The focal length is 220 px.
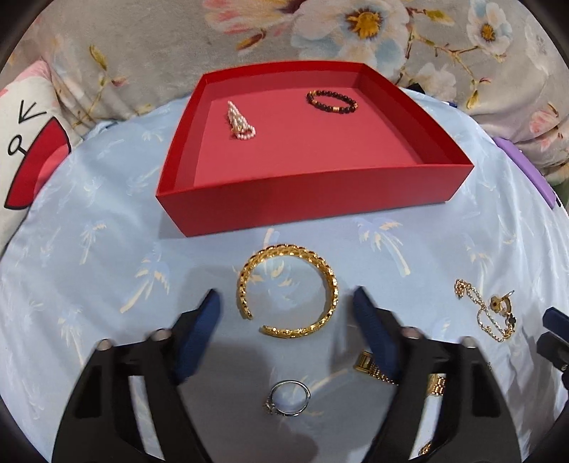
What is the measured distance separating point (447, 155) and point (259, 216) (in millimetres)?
181

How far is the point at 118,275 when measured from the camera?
0.127 meters

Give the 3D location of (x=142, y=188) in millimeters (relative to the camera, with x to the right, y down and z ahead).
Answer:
(-143, -43, 183)

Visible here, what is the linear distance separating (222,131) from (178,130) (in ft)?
0.257

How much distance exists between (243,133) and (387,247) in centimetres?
18.0

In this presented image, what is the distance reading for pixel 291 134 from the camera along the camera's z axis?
0.215 m

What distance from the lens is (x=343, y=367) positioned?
0.097 meters

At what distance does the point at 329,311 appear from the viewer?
115 millimetres

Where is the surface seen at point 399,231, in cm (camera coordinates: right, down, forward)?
(8.9, 0.0, 15.2)

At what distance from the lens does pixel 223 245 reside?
0.146 m

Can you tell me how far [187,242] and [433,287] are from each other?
178 millimetres

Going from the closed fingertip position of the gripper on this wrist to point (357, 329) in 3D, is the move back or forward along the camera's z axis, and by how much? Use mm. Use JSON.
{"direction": "back", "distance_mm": 20}

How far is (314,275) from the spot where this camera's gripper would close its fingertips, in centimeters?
2.0

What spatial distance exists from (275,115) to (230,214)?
0.165 metres

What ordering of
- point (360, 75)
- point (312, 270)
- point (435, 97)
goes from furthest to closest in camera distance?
1. point (435, 97)
2. point (360, 75)
3. point (312, 270)

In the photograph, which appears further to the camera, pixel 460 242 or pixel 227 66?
pixel 227 66

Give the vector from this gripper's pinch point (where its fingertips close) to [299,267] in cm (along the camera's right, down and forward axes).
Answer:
(0.9, -1.2, 0.5)

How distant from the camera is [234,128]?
0.211 m

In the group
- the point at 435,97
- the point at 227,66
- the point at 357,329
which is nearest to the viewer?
the point at 357,329

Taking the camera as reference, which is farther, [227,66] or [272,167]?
[227,66]

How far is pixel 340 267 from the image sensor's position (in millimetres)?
135

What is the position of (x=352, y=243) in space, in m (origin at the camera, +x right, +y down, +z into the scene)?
(0.047, 0.009, 0.146)

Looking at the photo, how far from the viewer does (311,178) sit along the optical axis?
0.391ft

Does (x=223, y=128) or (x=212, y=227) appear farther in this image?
(x=223, y=128)

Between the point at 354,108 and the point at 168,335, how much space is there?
295 mm

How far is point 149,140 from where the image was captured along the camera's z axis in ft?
0.755

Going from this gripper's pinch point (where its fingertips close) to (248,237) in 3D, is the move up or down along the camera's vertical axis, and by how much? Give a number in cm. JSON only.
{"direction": "up", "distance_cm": 3.0}
